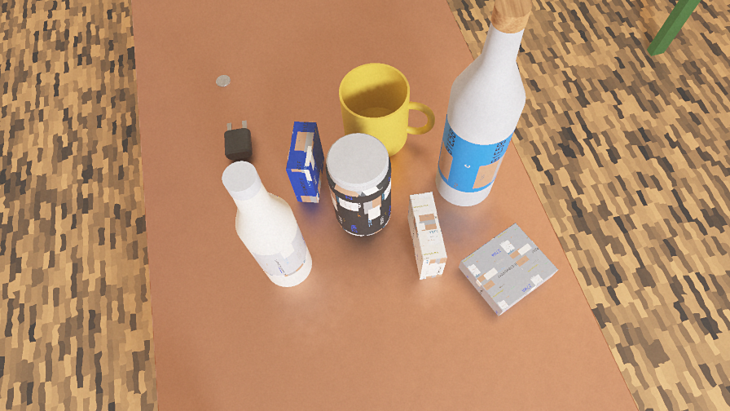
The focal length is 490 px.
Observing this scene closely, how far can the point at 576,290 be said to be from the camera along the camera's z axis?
599mm

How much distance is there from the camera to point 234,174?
424 millimetres

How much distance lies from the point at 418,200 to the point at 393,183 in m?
0.097

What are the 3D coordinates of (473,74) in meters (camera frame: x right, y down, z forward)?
(0.104, -0.125, 0.469)

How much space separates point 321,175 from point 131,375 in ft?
3.613

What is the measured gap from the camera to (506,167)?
0.678m

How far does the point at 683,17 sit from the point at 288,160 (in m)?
1.707

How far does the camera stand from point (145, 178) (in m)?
0.696

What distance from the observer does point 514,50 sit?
43.1 cm

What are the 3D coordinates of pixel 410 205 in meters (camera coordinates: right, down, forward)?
(0.055, 0.001, 0.601)

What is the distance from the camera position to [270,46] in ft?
2.604

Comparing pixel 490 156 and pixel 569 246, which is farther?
pixel 569 246

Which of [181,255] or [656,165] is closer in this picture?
[181,255]

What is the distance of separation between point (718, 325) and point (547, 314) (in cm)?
116.2

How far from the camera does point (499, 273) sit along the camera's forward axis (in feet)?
1.921

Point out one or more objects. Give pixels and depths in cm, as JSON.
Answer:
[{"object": "bottle", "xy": [267, 227], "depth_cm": 47.6}, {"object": "charger", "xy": [238, 142], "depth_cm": 69.1}, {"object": "jar", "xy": [360, 183], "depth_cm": 52.0}, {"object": "box", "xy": [426, 236], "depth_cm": 56.5}]

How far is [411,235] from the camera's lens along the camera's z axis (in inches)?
24.85

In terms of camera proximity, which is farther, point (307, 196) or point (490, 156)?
point (307, 196)
